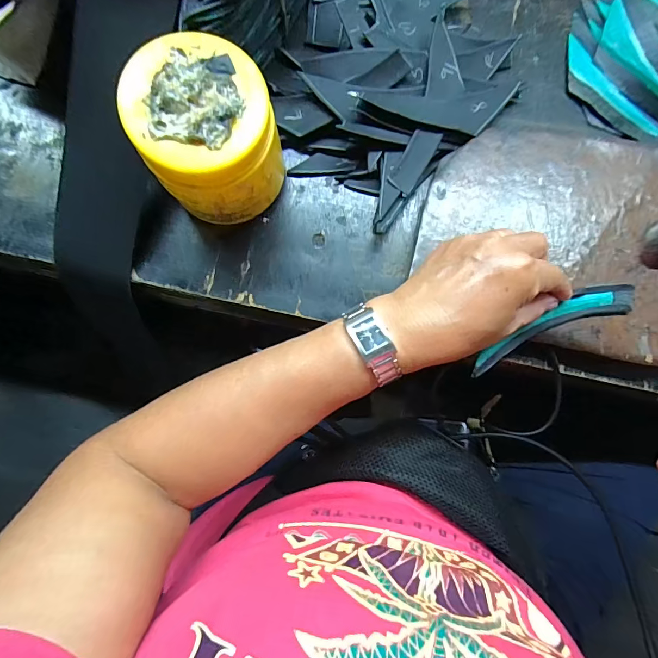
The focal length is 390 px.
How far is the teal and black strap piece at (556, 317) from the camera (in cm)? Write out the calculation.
Edges: (478, 354), (634, 289)
Physical span ≈ 12.8 cm
Span in the image = √((634 − 478)² + (354 − 289)²) = 169 px
Distance from the camera = focal length × physical span ÷ span in the image = 390 × 12.8 ÷ 169 = 29.5 cm
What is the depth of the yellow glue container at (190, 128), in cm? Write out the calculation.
Edges: (201, 32), (201, 219)
Physical span ≈ 13.7 cm
Span in the image = 219 − 32 = 187 px
Distance from the camera = focal length × physical span ÷ span in the image = 390 × 13.7 ÷ 187 = 28.6 cm
